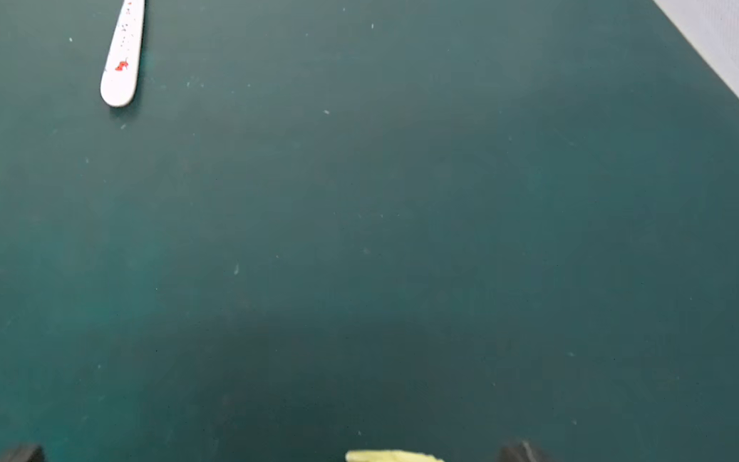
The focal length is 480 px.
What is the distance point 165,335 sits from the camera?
16.7 centimetres

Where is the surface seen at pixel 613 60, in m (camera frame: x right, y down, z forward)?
(0.137, -0.095, 0.321)

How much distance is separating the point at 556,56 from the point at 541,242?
0.134 meters

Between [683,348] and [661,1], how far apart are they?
256 mm

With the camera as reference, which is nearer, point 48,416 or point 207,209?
point 48,416

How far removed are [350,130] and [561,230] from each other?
103 mm

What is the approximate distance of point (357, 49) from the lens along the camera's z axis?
279 millimetres

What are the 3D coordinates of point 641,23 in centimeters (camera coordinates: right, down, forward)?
(16.4, -12.4, 34.9)

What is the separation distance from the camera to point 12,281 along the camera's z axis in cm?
16.2

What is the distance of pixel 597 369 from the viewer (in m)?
0.205

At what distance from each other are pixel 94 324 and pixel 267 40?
0.180 meters

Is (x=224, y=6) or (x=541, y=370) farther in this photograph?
(x=224, y=6)

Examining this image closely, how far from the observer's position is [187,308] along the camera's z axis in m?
0.174

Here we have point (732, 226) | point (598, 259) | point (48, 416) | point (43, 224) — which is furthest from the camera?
point (732, 226)

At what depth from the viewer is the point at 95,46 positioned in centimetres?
24.0

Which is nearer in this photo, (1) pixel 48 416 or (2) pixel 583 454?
(1) pixel 48 416

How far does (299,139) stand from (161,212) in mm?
76

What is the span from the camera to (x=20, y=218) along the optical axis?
176 millimetres

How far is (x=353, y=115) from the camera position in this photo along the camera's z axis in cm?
24.9

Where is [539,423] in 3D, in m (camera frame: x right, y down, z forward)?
(0.054, 0.061, 0.186)

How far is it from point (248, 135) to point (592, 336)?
0.163m

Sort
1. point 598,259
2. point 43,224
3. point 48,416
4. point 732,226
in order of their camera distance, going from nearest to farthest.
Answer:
1. point 48,416
2. point 43,224
3. point 598,259
4. point 732,226

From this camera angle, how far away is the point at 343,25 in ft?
0.950
